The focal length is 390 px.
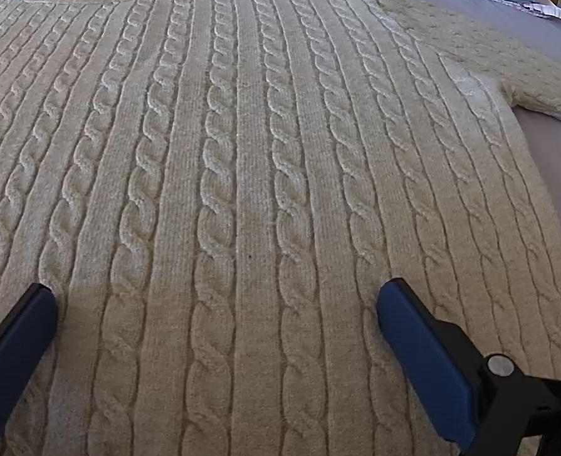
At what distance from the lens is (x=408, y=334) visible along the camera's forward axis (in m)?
0.10

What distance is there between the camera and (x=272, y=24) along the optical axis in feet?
0.69

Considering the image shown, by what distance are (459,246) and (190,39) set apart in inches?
6.83

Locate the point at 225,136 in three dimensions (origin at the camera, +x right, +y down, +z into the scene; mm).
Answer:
(-22, -37, 150)

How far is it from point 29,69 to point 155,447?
19.8 cm

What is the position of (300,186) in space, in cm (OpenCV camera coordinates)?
(0.7, -1.5, 14.0)

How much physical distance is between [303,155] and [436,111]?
8.0 centimetres

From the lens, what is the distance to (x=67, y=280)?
0.353ft

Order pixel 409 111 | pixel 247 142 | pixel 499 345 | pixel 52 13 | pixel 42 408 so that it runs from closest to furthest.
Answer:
pixel 42 408
pixel 499 345
pixel 247 142
pixel 409 111
pixel 52 13

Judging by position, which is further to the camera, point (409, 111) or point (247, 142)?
point (409, 111)

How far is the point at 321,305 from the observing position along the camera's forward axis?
116 mm

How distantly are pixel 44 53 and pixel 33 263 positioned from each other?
0.15 meters

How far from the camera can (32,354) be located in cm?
8.1

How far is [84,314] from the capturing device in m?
0.10

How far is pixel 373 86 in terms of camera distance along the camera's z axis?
0.18 meters

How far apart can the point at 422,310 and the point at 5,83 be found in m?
0.22

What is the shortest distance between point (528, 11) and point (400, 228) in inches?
17.03

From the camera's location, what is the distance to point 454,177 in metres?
0.15

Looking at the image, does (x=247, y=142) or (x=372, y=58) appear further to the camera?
(x=372, y=58)

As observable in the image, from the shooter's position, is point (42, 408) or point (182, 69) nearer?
point (42, 408)

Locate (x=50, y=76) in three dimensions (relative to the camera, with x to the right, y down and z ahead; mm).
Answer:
(-120, -79, 165)

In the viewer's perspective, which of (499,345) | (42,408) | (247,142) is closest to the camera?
(42,408)

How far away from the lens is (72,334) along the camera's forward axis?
9.9 cm
